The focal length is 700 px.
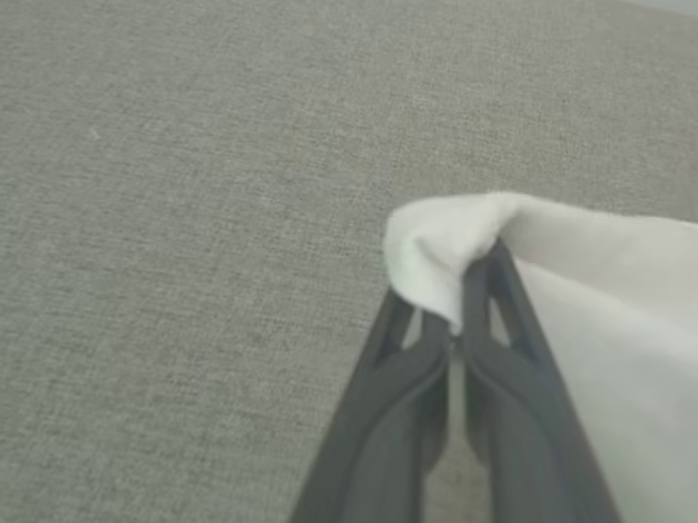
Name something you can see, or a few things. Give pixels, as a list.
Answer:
- white sleeve (687, 385)

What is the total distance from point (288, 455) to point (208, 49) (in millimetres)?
195

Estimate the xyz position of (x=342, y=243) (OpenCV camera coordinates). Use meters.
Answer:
(-0.002, -0.006, 0.234)

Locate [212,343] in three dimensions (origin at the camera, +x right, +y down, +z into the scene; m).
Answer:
(-0.037, 0.022, 0.207)

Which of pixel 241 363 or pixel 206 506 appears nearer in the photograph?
pixel 206 506

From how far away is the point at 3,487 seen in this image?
183 mm

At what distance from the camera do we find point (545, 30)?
0.368m

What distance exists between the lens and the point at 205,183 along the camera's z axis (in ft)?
0.824

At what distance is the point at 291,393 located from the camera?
198 millimetres

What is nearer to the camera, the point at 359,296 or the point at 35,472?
the point at 35,472

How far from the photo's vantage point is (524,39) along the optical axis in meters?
0.354

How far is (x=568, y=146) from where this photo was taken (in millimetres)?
279

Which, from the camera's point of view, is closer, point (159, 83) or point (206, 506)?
point (206, 506)

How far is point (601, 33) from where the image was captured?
37.5 cm

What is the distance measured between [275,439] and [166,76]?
6.70 inches

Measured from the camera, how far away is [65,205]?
0.243 m

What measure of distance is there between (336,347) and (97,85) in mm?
157

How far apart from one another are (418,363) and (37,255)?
17.9 centimetres
